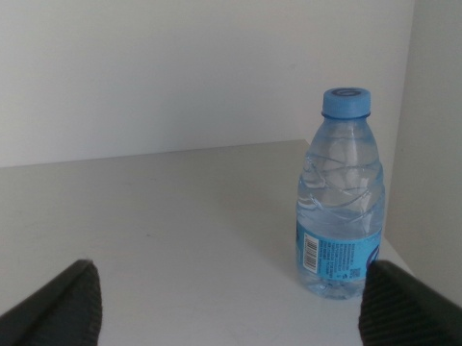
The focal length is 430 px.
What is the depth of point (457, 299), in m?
0.56
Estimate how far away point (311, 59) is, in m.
0.61
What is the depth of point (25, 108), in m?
0.60
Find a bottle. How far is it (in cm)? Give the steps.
Position in the image: (341, 188)
Edge pixels: (340, 87), (340, 298)
Apparent size = 298 − 87 = 211 px
Real size ≈ 16.4 cm
Depth = focal length × real size / apparent size = 430 × 16.4 / 211 = 33.4 cm
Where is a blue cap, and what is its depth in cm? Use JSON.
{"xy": [346, 100], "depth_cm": 29.9}
